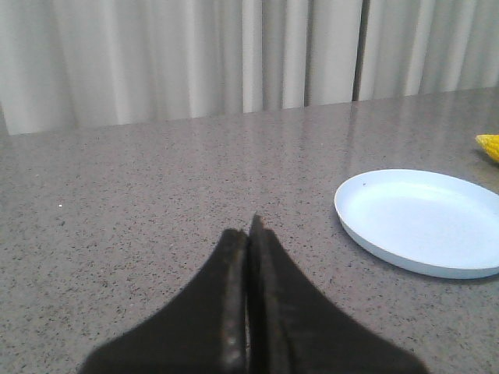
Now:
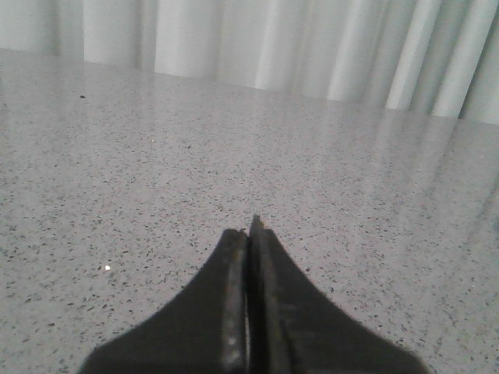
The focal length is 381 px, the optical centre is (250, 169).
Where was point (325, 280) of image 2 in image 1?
hidden
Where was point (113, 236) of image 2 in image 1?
[9, 353]
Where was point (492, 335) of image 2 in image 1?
hidden
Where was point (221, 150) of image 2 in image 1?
[96, 216]
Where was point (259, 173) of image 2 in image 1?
[136, 230]
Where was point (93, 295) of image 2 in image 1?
out of view
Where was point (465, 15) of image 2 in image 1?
[284, 20]
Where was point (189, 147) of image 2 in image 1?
[63, 223]
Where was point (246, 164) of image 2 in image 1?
[123, 224]
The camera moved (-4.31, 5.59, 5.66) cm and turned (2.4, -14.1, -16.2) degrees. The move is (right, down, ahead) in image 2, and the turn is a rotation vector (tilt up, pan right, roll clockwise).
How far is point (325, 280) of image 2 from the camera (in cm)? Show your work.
Same point in image 1: hidden, so can't triangulate
Depth by eye ~ 23.6 cm
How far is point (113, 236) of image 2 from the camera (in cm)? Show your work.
Same point in image 1: (9, 353)
Lens distortion: small
With the camera's turn undone = (9, 353) rotated by (-2.4, 14.1, 16.2) degrees = (84, 294)
Disparity in y = 294 - 236 = 58 px
Pixels from centre = 294 - 169 = 125 px
Depth = (focal length * move down - pixels from centre * move ahead) / disparity = (381 * 5.59 - 125 * 5.66) / 58 = (2129.79 - 707.5) / 58 = 1422.29 / 58 = 24.5 cm
